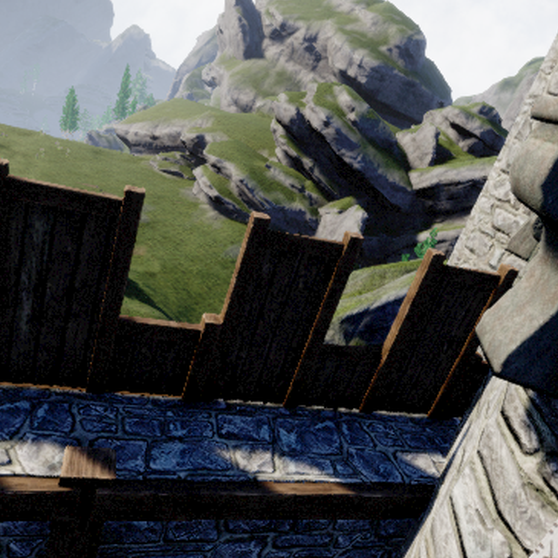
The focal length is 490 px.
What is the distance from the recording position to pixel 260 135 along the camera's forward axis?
198ft

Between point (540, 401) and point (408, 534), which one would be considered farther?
point (408, 534)

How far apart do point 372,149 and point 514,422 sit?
49462mm

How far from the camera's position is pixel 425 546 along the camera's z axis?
12.8ft

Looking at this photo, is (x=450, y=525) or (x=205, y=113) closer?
(x=450, y=525)

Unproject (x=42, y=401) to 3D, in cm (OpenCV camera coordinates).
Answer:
(-212, 108, 437)

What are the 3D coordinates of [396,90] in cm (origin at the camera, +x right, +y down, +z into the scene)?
(1698, -2745, 7005)

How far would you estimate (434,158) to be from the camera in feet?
168

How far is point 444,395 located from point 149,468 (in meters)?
3.51

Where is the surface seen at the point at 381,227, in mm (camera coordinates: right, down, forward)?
(11100, -5833, 53468)

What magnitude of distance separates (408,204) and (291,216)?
12.1 metres

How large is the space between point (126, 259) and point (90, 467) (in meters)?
1.65

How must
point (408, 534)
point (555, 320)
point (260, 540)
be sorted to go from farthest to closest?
point (408, 534)
point (260, 540)
point (555, 320)

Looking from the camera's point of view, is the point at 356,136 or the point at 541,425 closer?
the point at 541,425

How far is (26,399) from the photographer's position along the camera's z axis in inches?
170

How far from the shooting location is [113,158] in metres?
58.2

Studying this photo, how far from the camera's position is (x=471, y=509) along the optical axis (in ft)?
11.2

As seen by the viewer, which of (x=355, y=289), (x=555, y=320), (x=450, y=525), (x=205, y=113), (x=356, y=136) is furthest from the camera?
(x=205, y=113)

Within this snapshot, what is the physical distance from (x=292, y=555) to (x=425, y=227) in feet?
160

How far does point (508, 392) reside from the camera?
3.54 metres

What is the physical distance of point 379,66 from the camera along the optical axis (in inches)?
2677

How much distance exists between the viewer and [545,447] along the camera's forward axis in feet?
9.42

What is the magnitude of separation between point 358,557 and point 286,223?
46641 millimetres
